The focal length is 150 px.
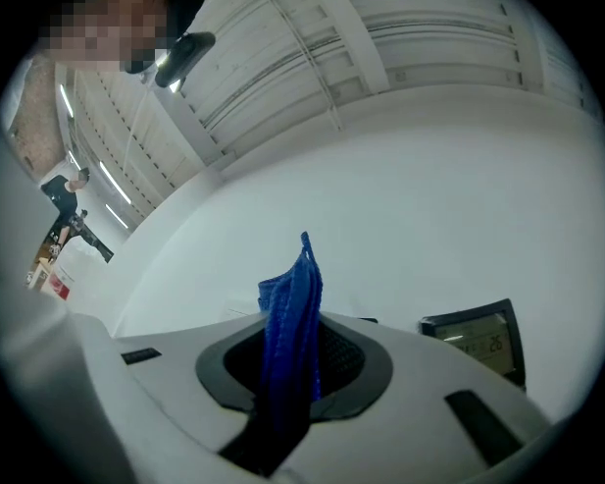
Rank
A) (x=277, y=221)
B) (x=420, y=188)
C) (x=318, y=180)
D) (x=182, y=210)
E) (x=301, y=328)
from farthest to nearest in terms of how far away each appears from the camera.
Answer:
(x=182, y=210), (x=318, y=180), (x=277, y=221), (x=420, y=188), (x=301, y=328)

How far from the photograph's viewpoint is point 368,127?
1.719 feet

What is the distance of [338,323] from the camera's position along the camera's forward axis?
0.276 feet

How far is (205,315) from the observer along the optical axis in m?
0.205

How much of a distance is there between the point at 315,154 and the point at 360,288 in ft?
1.793

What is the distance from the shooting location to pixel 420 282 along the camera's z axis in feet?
0.348

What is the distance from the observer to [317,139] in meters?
0.724

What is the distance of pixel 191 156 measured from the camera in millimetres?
1328

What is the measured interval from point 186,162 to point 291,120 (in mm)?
1497

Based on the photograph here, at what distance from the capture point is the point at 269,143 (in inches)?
40.32

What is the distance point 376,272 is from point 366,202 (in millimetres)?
118

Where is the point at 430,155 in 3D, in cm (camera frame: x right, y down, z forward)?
(25.4, -17.1, 21.0)

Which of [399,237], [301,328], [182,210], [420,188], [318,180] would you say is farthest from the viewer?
[182,210]

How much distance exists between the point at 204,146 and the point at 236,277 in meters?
1.923

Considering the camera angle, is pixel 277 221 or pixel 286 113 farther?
pixel 286 113

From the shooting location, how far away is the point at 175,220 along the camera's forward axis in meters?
1.056

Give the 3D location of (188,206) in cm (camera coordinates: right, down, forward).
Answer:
(-104.8, -32.1, 115.6)

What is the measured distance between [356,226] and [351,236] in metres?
0.018

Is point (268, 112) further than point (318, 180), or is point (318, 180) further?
point (268, 112)

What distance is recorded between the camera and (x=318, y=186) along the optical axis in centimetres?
31.7

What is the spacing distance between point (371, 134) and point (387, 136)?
0.092m

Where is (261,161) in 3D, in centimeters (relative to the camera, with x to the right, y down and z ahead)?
(-32.8, -63.6, 106.6)

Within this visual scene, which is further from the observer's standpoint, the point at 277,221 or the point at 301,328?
the point at 277,221
